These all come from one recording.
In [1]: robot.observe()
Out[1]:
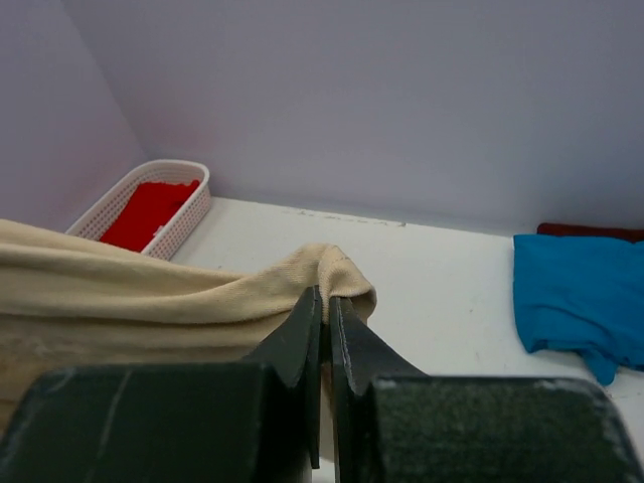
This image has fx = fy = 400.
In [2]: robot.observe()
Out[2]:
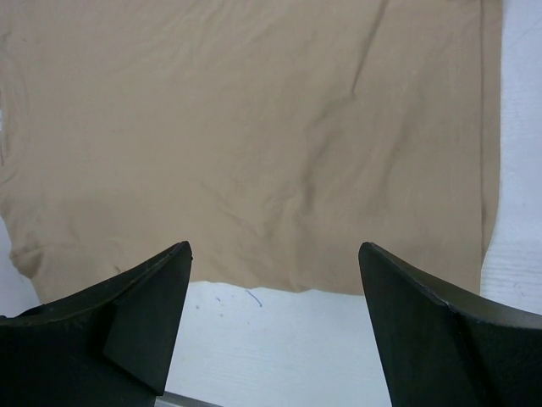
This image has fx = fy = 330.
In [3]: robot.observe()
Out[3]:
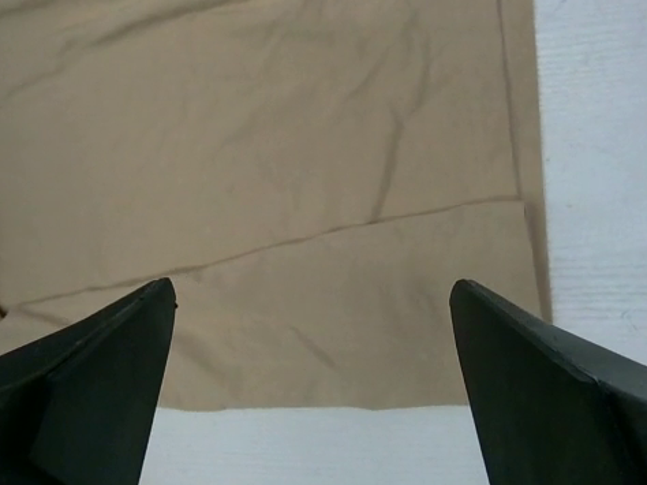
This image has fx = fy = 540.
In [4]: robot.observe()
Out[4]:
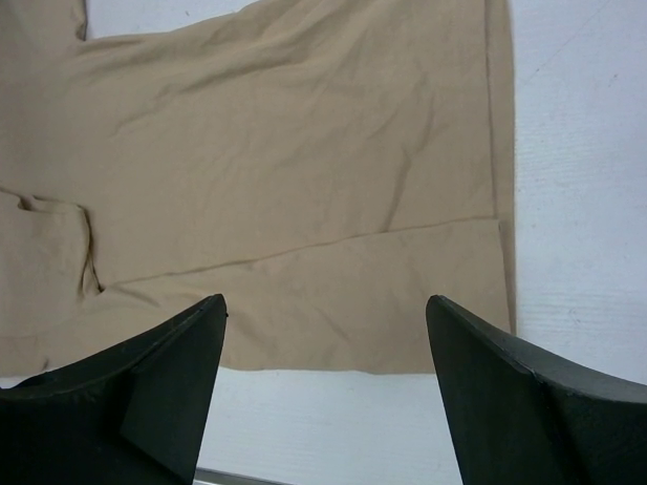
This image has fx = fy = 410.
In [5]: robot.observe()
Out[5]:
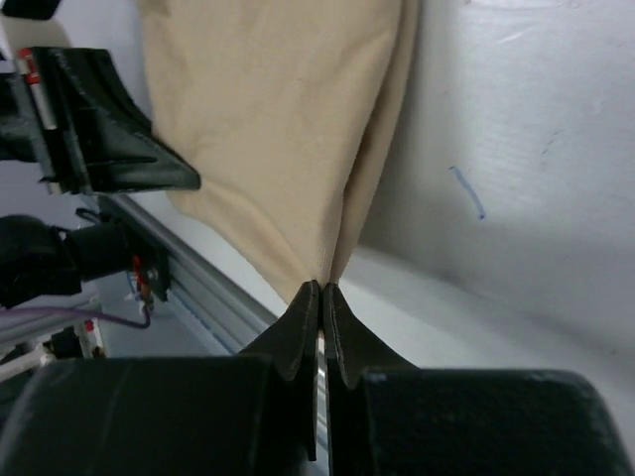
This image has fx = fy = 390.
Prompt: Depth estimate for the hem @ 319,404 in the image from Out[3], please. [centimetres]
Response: About 35.9 cm.

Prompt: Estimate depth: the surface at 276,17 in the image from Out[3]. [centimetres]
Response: That's 33.0 cm.

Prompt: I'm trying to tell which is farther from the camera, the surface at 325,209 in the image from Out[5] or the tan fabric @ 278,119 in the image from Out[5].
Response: The tan fabric @ 278,119 in the image from Out[5].

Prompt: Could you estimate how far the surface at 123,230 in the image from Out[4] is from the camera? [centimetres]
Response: It's roughly 42.6 cm from the lens.

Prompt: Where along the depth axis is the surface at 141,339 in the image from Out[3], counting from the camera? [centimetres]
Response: It's 12.0 cm away.

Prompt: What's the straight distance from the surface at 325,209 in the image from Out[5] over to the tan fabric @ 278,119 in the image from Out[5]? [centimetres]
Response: Around 6.5 cm, point to point.

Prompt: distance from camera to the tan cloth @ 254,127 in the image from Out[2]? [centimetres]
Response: Roughly 33.1 cm.

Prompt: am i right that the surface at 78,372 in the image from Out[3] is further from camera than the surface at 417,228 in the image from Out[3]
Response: No.

